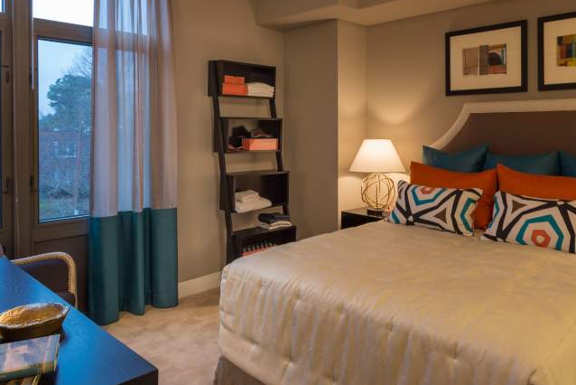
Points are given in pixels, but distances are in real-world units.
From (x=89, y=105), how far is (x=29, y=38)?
549mm

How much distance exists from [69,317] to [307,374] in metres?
0.90

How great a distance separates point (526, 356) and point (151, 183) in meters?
2.96

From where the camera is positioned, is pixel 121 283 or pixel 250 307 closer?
pixel 250 307

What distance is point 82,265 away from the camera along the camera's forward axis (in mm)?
3553

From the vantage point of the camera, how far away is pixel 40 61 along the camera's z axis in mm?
3252

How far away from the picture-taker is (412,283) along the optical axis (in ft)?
6.18

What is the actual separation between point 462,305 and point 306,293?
0.61 meters

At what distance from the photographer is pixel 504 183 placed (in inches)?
112

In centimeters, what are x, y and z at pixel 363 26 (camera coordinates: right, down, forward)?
(68, -148, 419)

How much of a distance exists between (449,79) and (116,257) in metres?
2.81

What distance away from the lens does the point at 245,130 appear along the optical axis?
419cm

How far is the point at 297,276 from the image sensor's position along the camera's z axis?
2056mm

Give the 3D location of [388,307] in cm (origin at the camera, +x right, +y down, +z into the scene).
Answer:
(36, 41, 168)

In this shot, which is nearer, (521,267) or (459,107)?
(521,267)

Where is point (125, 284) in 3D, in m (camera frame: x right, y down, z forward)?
(-1.20, 0.68, 3.67)

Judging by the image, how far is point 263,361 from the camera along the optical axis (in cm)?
205

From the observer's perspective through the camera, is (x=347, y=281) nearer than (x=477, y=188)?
Yes

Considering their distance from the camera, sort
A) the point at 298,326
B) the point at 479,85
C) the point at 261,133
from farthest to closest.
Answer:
1. the point at 261,133
2. the point at 479,85
3. the point at 298,326

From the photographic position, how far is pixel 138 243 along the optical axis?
11.8 feet

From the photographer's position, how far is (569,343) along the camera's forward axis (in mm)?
1417

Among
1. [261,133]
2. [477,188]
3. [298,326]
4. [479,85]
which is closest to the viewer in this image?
[298,326]

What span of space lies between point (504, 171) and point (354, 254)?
1.23 metres
